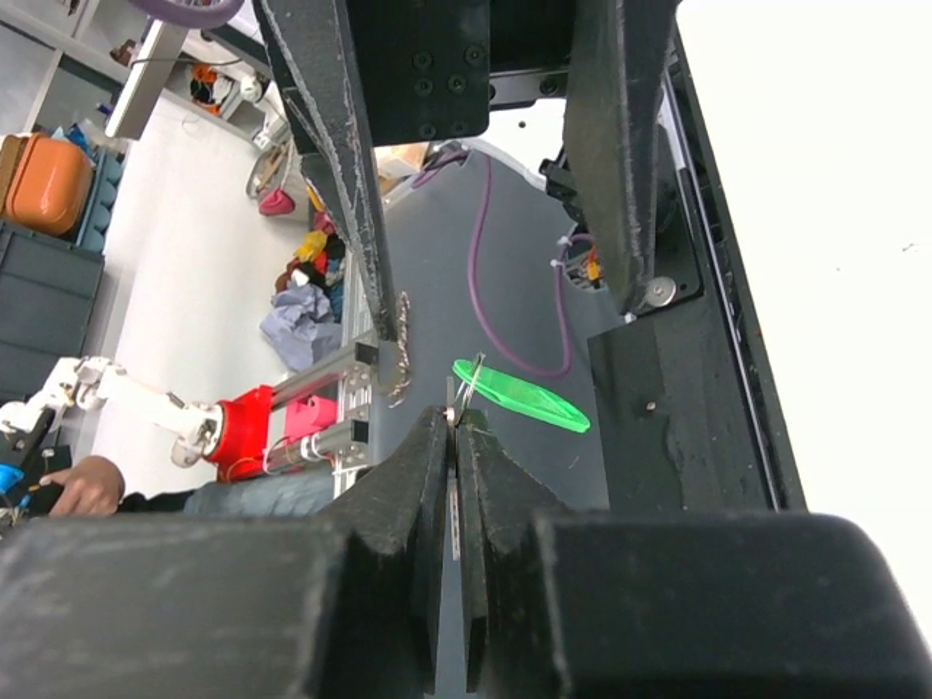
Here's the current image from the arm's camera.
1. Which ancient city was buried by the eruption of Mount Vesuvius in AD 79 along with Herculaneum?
Pompeii
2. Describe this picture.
A tilted view of a robot workspace shows dark gripper jaws near a bright green oval item, with a grey surface, a purple cable and a cluttered room behind.
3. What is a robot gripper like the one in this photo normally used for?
Grasping and moving objects
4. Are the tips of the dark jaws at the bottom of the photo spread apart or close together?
The tips are close together.
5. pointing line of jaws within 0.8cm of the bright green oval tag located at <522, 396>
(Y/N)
N.
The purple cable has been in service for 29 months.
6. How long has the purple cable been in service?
29 months
